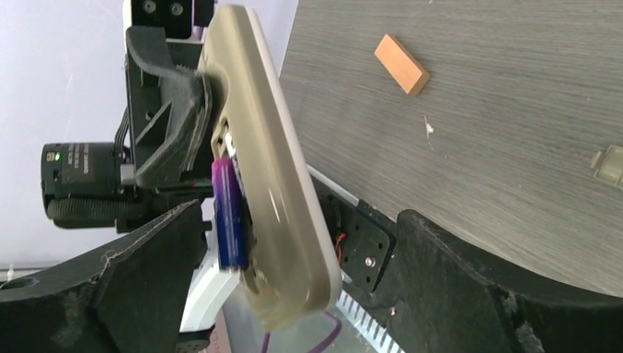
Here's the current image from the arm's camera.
Say how much deeper the point at 191,25 sits than the bluish-purple battery near 226,212. Measure in inches. Reply in plain English. -> It's 5.3 in deeper.
How far is the point at 268,132 from the bluish-purple battery near 226,212, in inches? Reply in plain English. -> Just about 1.3 in.
I'd like the distance from the camera to the point at 463,112. Measure in inches. Reply in plain English. -> Depth: 13.9 in.
Determine whether the point at 268,132 is located at a distance greater than 10 in from the camera. Answer yes or no. -> no
Along the viewing direction, how far away is the point at 468,144, in inches? Reply in plain English. -> The point at 468,144 sits about 13.6 in away.
closest to cam between the point at 305,9 and the point at 352,45? Reply in plain English. -> Looks like the point at 352,45.
Estimate the distance from the camera to the point at 153,278. Measure in inches. Reply in plain English. -> 4.1 in from the camera.
